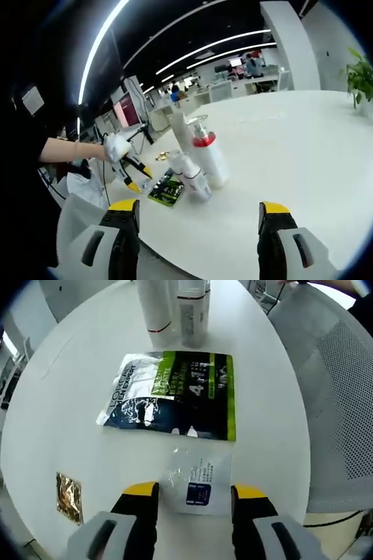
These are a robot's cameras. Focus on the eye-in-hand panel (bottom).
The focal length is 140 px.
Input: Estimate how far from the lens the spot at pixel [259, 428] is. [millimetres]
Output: The depth is 141 mm.
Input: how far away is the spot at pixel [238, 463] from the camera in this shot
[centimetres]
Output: I'd say 12.9 cm.
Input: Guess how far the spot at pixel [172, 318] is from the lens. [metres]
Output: 0.157 m or so.
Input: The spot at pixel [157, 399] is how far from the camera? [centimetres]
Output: I'd say 15.3 cm.
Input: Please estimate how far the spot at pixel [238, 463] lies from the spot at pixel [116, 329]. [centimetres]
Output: Close to 34.2 cm.
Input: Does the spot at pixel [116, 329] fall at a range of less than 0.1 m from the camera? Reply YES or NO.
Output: NO
